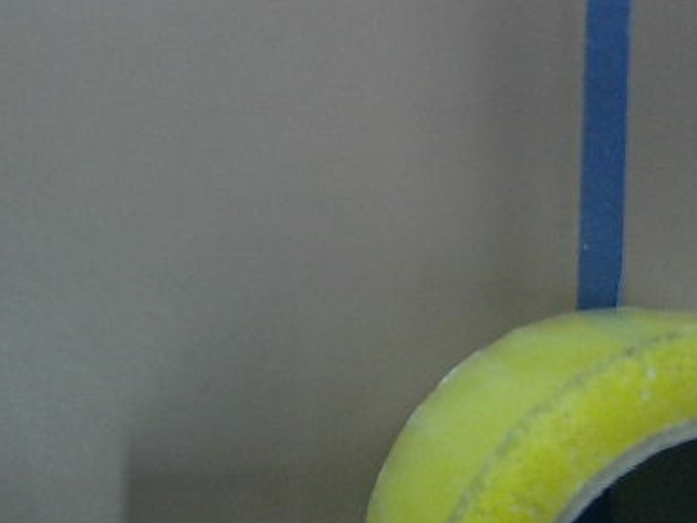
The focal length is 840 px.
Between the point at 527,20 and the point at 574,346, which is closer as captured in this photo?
the point at 574,346

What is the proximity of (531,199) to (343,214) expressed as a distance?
0.039 metres

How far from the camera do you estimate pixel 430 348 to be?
17.4cm

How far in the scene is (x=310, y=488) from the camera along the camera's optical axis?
0.565ft

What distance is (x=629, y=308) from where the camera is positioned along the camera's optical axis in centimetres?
17.7

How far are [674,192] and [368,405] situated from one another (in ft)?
0.254

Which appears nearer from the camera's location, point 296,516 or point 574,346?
point 574,346

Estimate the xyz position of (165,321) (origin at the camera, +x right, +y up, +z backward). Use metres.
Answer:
(-0.037, -0.012, -0.167)

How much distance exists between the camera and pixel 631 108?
0.175m

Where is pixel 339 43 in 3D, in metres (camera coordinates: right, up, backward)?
(-0.002, 0.043, -0.168)

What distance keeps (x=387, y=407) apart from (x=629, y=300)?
5.5 centimetres

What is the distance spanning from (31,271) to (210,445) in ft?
0.164

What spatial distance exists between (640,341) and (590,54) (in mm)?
70

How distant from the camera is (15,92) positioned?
162 millimetres

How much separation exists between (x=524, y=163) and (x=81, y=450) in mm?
107

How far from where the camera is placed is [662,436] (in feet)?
0.400

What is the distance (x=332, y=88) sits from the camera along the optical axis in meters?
0.168

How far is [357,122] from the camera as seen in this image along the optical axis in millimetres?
169

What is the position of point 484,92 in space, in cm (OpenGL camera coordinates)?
(2.7, 3.4, -17.2)

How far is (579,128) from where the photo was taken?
6.86 inches
